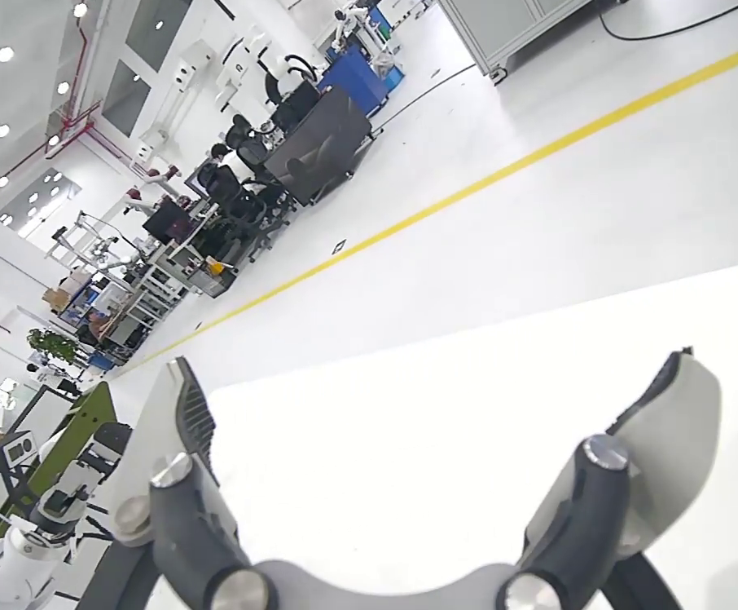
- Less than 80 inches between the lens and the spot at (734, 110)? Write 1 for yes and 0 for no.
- 1
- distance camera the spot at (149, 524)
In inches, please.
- 3.0 inches
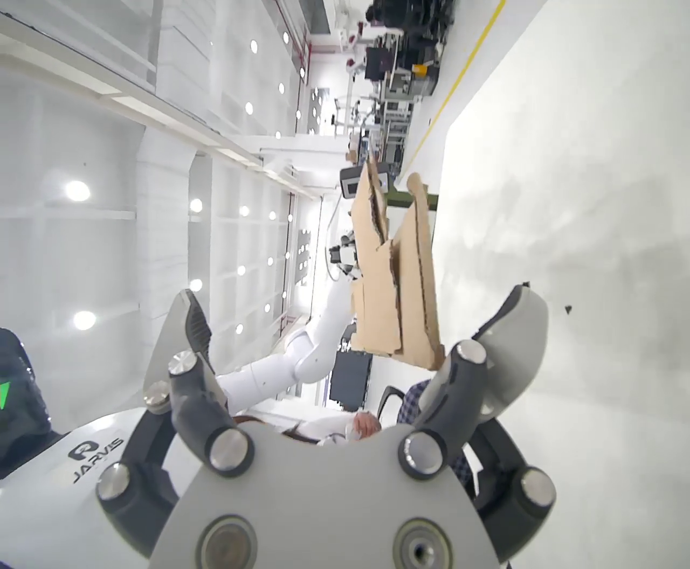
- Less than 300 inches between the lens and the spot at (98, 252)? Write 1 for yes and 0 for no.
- 1
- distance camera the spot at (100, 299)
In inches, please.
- 137.6 inches
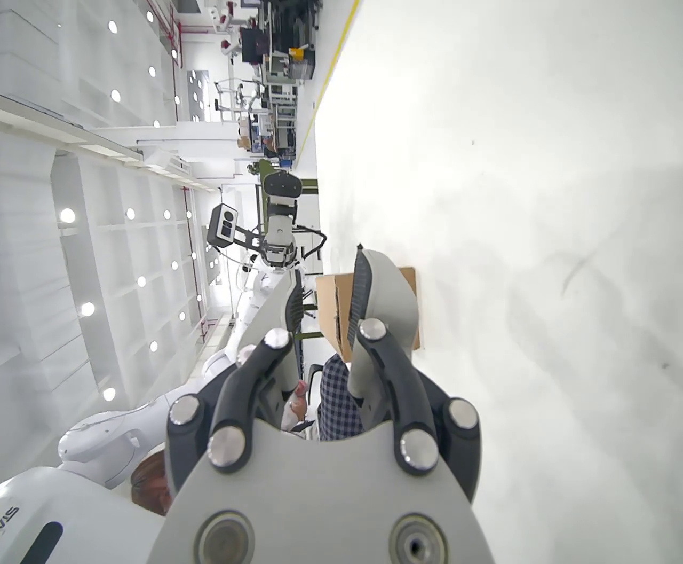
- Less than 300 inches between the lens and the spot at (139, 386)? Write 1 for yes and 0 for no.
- 1
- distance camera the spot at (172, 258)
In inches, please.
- 226.4 inches
